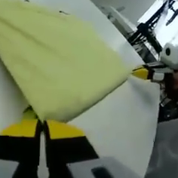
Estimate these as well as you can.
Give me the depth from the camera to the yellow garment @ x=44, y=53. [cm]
20.8 centimetres
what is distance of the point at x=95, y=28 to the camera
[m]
0.526 metres
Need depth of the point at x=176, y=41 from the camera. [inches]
169.1 inches
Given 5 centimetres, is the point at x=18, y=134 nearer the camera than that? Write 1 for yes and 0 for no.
0
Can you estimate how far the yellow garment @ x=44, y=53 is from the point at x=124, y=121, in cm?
19.0 centimetres
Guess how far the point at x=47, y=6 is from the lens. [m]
0.346 metres
